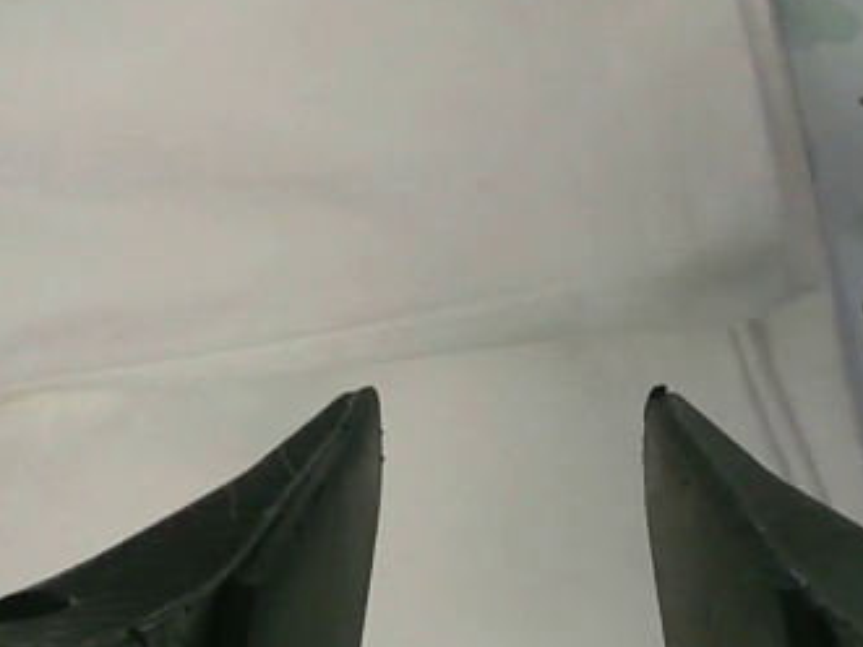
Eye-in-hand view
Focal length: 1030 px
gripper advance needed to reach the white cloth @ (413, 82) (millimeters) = 85
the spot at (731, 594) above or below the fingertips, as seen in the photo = below
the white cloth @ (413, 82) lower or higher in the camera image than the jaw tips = higher
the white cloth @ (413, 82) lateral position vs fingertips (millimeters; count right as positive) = -20
